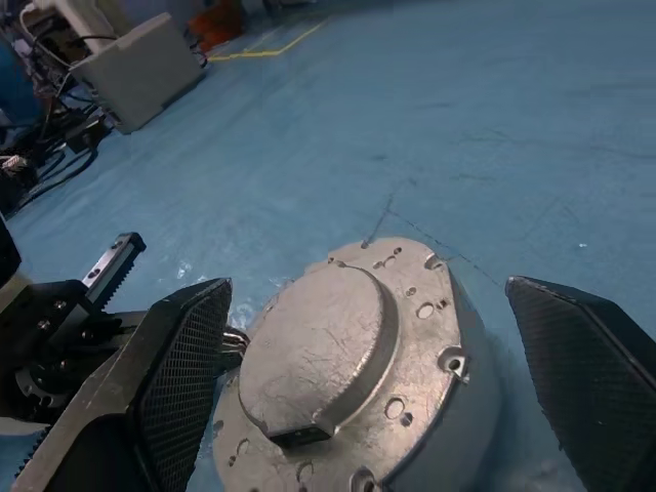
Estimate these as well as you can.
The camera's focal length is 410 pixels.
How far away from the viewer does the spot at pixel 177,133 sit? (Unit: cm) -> approximately 55.2 centimetres
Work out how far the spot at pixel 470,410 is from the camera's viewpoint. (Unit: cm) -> approximately 9.4 centimetres
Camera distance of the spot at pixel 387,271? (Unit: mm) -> approximately 122 millimetres
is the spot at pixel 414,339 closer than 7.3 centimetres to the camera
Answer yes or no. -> no
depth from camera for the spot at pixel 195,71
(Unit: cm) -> approximately 71.3 centimetres
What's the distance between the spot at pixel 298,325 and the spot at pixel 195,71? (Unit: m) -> approximately 0.715 metres
